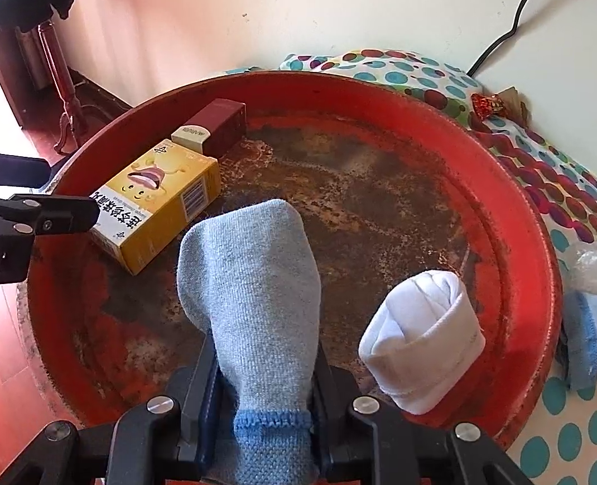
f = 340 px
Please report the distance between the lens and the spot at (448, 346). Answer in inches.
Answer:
5.1 in
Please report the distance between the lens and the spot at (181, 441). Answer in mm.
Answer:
64 mm
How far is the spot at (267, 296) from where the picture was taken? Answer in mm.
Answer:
94 mm
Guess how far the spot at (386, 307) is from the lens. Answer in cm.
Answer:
14.6 cm
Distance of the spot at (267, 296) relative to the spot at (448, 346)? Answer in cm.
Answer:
8.5 cm
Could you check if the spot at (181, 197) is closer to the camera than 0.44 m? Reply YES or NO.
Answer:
YES
